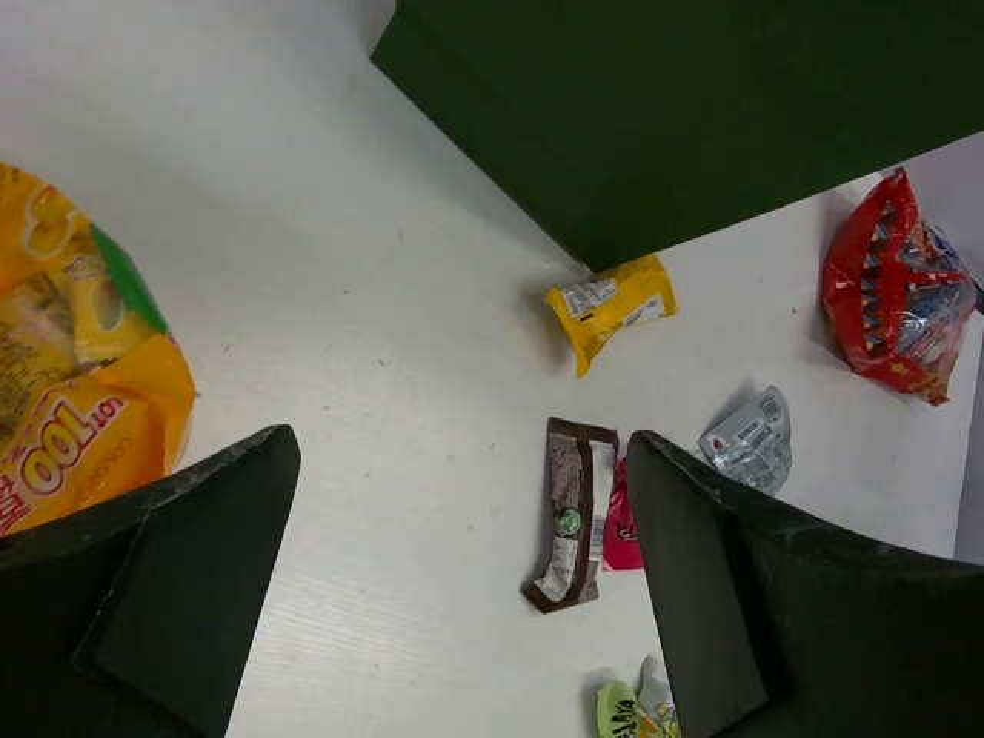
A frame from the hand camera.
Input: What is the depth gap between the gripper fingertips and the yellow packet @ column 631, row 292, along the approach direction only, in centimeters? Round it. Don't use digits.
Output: Twenty-three centimetres.
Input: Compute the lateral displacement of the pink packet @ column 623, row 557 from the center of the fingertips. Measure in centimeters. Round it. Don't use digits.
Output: Right: eleven centimetres.
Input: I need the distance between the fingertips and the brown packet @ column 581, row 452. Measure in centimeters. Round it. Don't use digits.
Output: Twenty-nine centimetres.
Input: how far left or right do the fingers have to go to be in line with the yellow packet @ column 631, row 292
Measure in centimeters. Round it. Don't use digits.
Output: Right: eleven centimetres.
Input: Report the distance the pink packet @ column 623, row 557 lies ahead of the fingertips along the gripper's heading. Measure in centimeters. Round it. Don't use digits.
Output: Ten centimetres.
